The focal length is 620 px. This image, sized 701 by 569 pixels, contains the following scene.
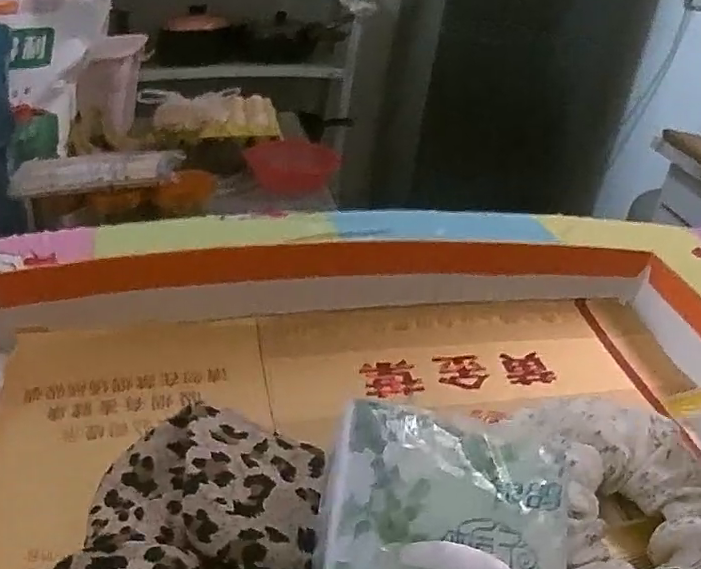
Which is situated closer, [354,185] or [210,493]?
[210,493]

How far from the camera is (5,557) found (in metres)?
0.142

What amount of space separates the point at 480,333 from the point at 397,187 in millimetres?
1787

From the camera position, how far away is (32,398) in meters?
0.199

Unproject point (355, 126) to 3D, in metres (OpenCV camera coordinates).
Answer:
(0.002, -0.562, 2.155)

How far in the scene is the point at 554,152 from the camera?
1.957 m

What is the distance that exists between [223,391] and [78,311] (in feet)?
0.232

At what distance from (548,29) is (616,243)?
63.03 inches

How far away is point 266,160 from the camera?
3.781ft

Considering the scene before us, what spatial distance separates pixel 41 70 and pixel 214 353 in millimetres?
1113

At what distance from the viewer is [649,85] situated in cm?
180.4

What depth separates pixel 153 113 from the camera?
4.363ft

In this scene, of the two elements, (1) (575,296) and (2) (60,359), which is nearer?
(2) (60,359)

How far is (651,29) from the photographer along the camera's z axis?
1.776 metres

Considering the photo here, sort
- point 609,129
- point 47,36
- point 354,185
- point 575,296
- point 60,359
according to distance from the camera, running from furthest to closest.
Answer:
point 354,185 > point 609,129 > point 47,36 > point 575,296 > point 60,359

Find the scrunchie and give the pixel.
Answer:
(642, 522)

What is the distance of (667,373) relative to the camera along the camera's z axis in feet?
0.790

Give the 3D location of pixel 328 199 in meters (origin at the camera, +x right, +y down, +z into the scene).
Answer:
(-0.042, -0.152, 1.102)
